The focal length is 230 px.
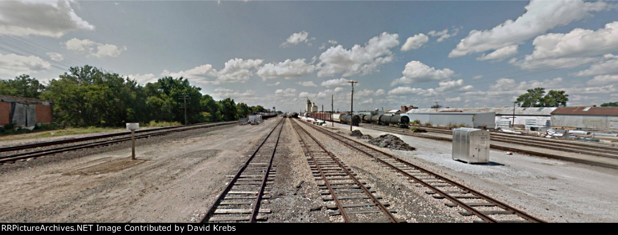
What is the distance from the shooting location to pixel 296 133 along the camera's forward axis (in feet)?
97.7

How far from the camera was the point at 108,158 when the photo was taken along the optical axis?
12070mm

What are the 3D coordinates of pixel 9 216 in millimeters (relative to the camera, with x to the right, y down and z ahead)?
(-7356, 2435, 5598)

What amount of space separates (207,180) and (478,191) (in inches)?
367

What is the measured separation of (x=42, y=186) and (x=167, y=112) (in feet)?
154

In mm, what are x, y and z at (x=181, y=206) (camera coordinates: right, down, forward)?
(-3457, 2414, 6191)

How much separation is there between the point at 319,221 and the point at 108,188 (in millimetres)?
7138

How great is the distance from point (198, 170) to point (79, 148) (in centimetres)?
1079

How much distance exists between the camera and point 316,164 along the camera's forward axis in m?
10.8

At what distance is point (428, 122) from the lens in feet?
169

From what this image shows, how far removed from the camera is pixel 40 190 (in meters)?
7.26

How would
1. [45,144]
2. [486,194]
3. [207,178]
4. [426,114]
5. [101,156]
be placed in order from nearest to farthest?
[486,194], [207,178], [101,156], [45,144], [426,114]

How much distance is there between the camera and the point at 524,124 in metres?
48.2

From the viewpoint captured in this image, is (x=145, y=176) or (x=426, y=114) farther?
(x=426, y=114)

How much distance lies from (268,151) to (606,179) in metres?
16.0

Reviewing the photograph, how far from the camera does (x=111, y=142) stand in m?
17.2

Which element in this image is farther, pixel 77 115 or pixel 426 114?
pixel 426 114

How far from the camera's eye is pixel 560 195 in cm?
744

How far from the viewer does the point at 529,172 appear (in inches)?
407

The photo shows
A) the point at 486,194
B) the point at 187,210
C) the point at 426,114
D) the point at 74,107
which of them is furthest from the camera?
the point at 426,114

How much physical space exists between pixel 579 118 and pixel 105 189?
6922cm

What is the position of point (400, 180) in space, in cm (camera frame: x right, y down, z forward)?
(348, 239, 866)

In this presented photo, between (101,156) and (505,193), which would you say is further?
(101,156)
